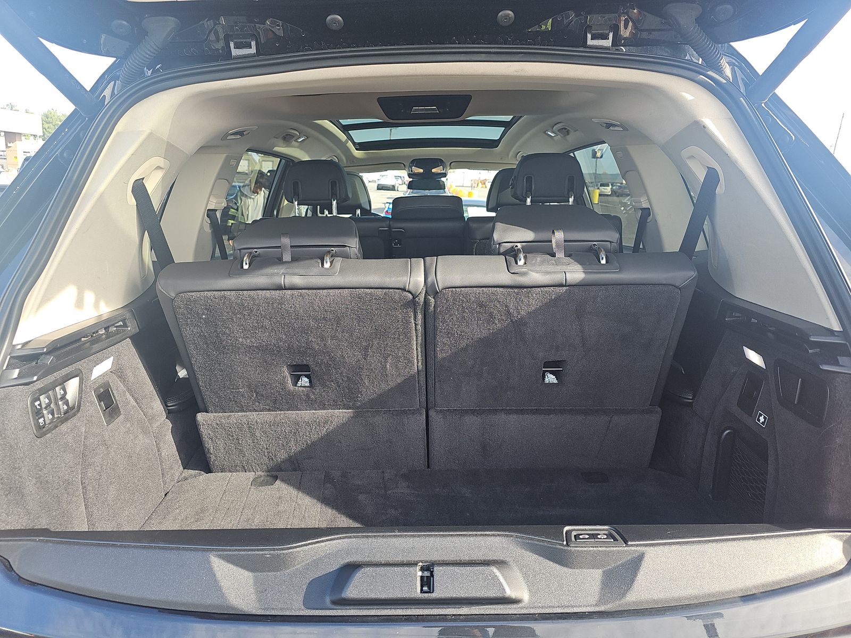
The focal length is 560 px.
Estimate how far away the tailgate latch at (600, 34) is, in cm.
82.0
